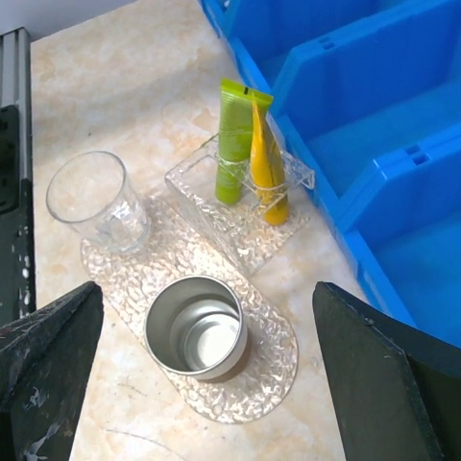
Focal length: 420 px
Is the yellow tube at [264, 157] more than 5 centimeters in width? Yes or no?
No.
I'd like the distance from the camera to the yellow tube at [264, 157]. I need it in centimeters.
34.0 centimeters.
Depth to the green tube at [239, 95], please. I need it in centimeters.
33.6 centimeters.
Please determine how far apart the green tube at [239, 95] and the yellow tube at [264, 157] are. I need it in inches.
2.1 inches.
